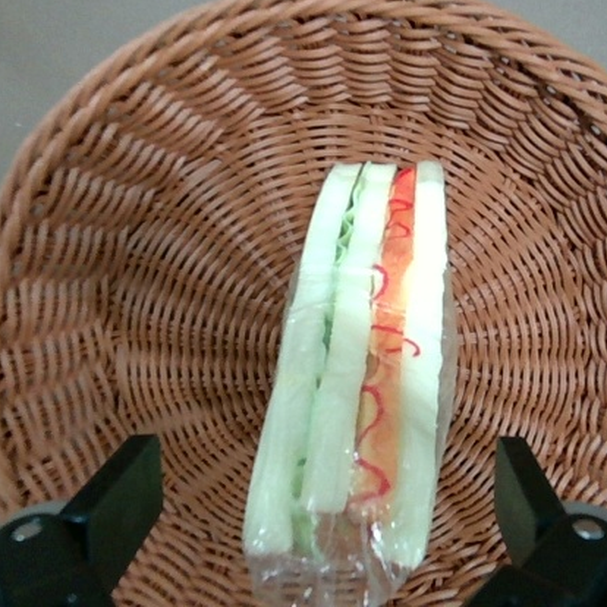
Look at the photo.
Query: Which way should I jog the tool to line it up with the basket located at (141, 241), left or right?
Result: left
Query: how far ahead of the gripper tips is the basket located at (141, 241) along its axis
Result: 0.099 meters
Query: vertical offset, wrist-cam image, gripper line to the basket located at (141, 241)
Result: 0.046 meters up
